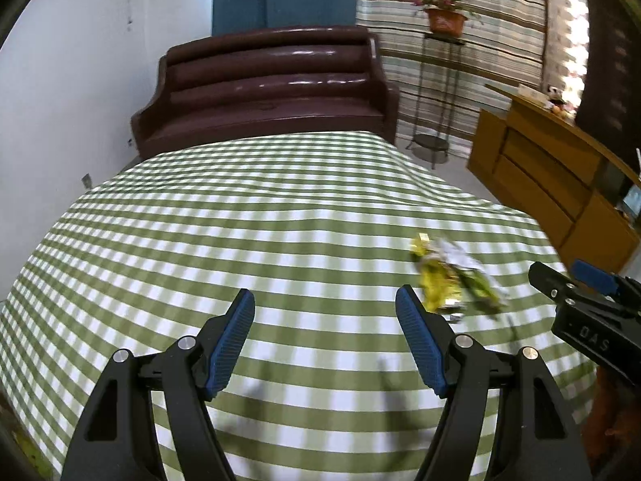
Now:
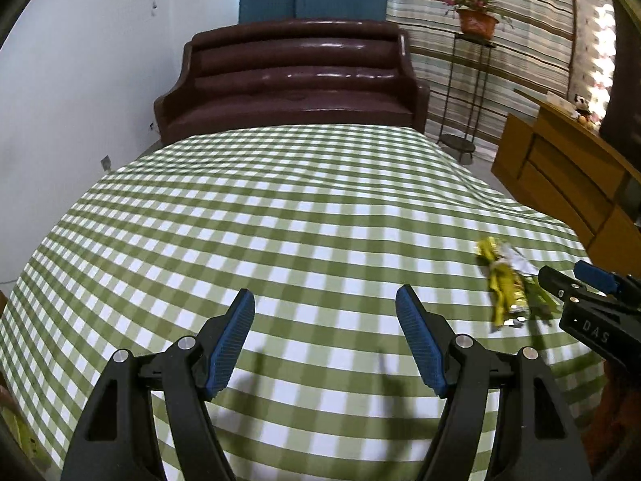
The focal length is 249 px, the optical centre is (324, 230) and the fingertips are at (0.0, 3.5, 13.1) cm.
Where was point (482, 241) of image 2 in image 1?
[416, 238]
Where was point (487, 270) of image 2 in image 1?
[419, 266]
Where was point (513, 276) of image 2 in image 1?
[446, 271]
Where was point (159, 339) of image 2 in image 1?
[144, 347]
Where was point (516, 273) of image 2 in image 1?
[451, 267]
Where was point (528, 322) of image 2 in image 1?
[467, 318]
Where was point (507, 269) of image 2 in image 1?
[438, 264]
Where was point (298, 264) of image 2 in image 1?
[265, 271]
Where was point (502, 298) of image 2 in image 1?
[433, 293]
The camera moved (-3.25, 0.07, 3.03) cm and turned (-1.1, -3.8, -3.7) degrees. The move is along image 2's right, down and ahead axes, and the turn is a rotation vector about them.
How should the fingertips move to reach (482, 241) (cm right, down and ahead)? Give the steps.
In image 1: (416, 238)
Lens distortion: too large to triangulate
Estimated depth ≈ 19.2 cm
Right of the camera ≈ 14.3 cm
Down from the camera ≈ 1.0 cm
From the fingertips = (right, down, depth) - fingertips = (14.3, 1.0, 19.2) - (0.0, 3.5, 13.1) = (14.3, -2.5, 6.1) cm
If I closed now, would that point be between the fingertips? no
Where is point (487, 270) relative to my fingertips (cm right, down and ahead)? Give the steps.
In image 1: (419, 266)
Lens distortion: too large to triangulate
Estimated depth ≈ 18.5 cm
Right of the camera ≈ 14.5 cm
Down from the camera ≈ 3.6 cm
From the fingertips = (right, down, depth) - fingertips = (14.5, 3.6, 18.5) - (0.0, 3.5, 13.1) = (14.5, 0.1, 5.4) cm
If I closed now, would that point be between the fingertips? no
